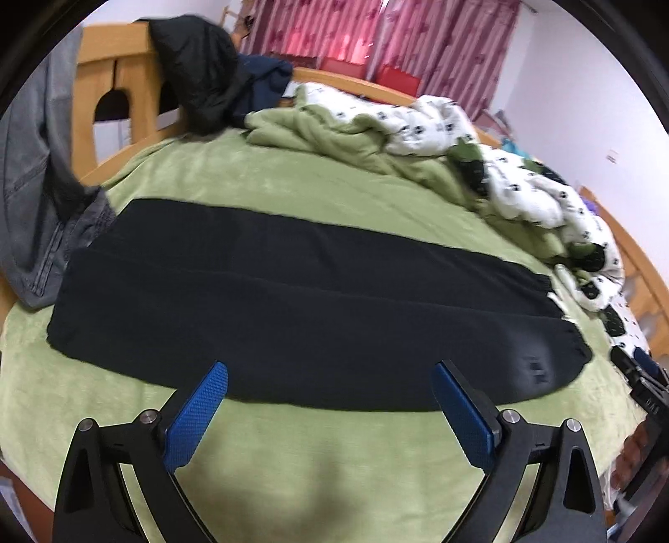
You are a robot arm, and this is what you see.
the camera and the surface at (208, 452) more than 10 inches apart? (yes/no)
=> No
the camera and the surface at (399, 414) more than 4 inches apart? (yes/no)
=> Yes
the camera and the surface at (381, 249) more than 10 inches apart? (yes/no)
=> Yes
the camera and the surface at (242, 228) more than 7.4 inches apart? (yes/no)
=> Yes
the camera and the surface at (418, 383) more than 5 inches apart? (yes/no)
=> Yes
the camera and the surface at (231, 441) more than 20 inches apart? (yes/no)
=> No
